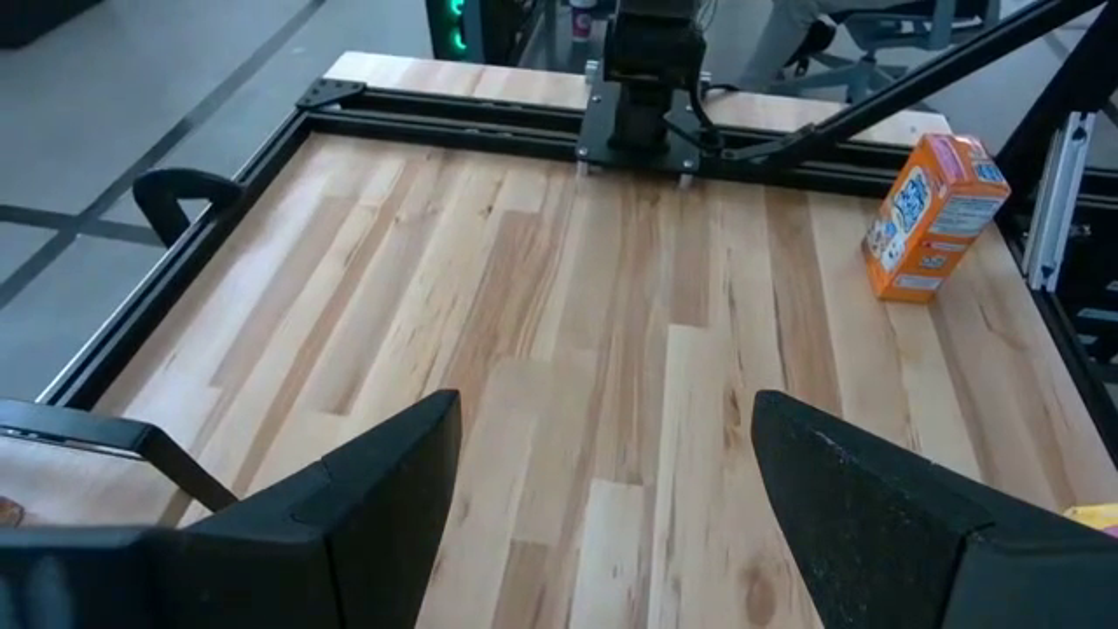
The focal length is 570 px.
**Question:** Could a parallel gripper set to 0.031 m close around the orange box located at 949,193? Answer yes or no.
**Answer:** No

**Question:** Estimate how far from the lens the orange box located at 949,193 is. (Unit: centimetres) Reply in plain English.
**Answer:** The orange box located at 949,193 appears at a camera distance of 40 cm.

